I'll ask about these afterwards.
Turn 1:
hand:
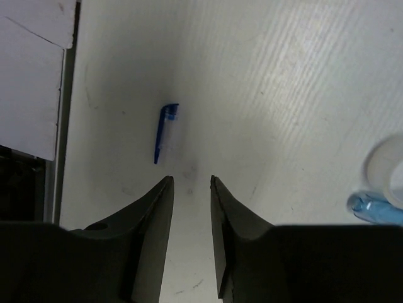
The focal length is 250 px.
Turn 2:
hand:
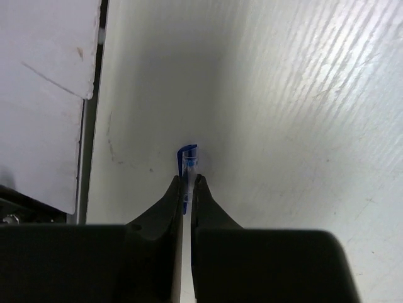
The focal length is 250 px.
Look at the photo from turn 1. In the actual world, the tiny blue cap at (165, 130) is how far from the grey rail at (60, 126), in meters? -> 0.085 m.
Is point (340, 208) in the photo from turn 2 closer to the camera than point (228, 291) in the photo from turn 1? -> No.
